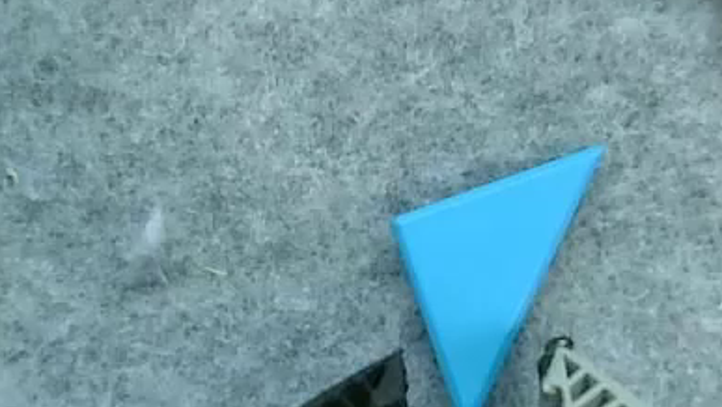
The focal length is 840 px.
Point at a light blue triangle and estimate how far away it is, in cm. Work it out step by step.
Location: (491, 273)
Edge pixels: (394, 222), (535, 289)
Size in the image = √((535 − 394)² + (289 − 222)²) = 156 px
Actual size ≈ 2.4 cm
Depth = focal length × actual size ÷ size in the image = 840 × 2.4 ÷ 156 = 12.9 cm
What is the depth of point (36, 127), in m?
0.149
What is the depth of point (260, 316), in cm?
14.0
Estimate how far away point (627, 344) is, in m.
0.131
